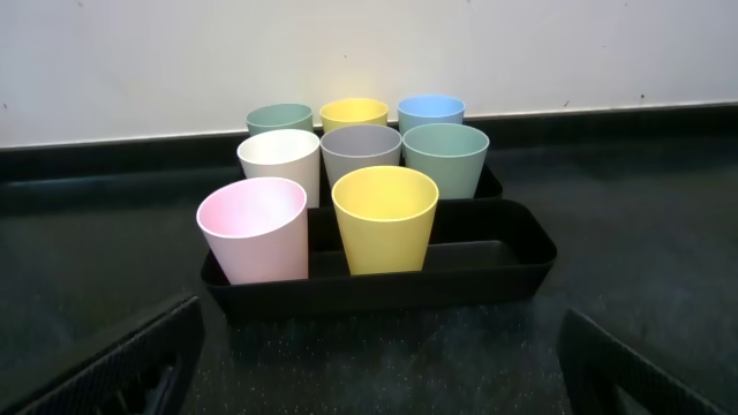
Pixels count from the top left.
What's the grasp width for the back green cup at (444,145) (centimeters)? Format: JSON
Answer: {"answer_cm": 6.7}
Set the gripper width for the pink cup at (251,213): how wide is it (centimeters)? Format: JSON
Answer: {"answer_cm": 6.6}
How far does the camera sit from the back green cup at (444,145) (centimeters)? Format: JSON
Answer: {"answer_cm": 37.0}
